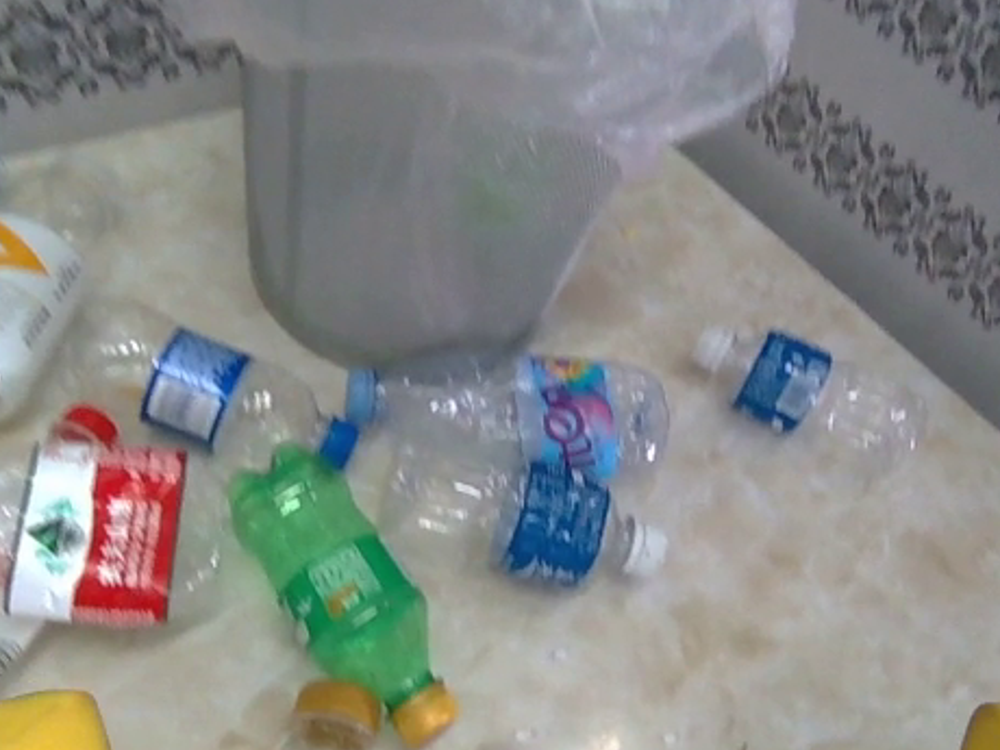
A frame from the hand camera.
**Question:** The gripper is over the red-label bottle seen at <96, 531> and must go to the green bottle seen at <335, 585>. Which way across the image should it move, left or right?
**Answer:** Right

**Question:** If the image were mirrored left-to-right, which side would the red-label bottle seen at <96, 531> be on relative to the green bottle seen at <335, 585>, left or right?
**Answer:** Right

